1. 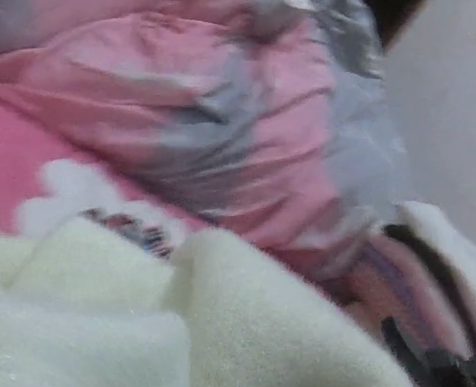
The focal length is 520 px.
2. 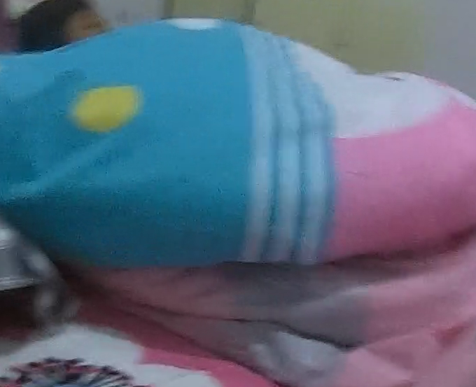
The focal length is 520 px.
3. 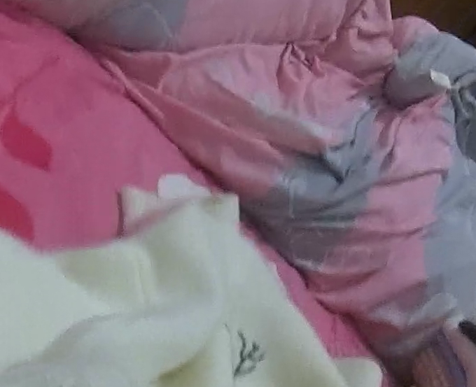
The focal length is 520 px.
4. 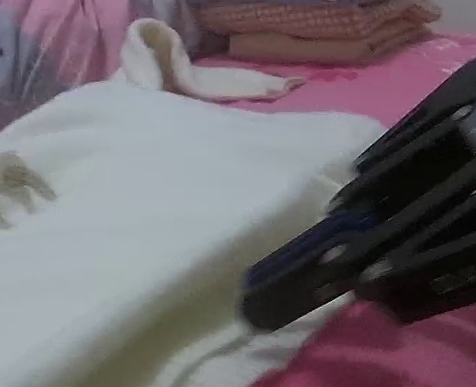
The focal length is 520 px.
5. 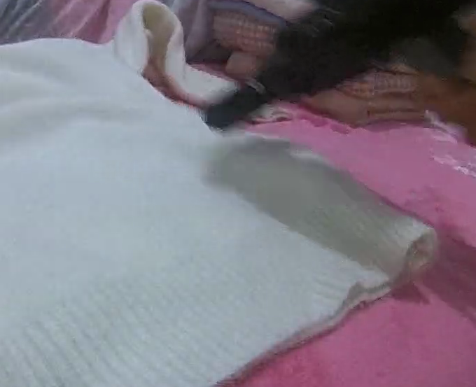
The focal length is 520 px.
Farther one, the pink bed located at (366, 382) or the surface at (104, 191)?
Farther: the surface at (104, 191)
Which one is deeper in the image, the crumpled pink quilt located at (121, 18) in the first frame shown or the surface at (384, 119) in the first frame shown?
The surface at (384, 119) in the first frame shown, by depth.
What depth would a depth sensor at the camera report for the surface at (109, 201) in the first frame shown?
Estimated at 49.6 centimeters.
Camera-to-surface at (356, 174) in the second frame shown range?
Roughly 48.3 centimeters from the viewpoint.
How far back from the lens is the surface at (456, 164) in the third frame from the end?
Approximately 79.8 centimeters.
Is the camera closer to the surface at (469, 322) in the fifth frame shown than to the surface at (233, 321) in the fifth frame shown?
Nope.
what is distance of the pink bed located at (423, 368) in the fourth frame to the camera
About 19.2 centimeters from the camera.
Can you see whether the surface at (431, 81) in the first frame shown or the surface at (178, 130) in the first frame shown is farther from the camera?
Farther: the surface at (431, 81) in the first frame shown
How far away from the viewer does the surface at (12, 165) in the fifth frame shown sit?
Looks like 27.0 centimeters.
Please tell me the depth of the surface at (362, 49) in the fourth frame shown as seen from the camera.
That's 63.2 centimeters.
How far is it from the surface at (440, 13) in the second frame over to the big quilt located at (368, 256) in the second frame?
roughly 204.5 centimeters
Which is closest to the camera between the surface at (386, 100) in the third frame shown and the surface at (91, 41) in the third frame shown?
The surface at (91, 41) in the third frame shown, I think.
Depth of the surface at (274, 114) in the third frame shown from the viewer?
Its depth is about 56.6 centimeters.
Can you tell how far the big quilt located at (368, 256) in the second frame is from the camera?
Close to 51.1 centimeters.
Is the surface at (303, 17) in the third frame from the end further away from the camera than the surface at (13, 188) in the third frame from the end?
Yep.
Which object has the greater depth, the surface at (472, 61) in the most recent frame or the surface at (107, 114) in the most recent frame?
That's the surface at (107, 114) in the most recent frame.
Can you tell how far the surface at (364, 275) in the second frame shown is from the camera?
Roughly 50.4 centimeters.
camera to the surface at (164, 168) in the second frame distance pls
I'd say 45.6 centimeters.
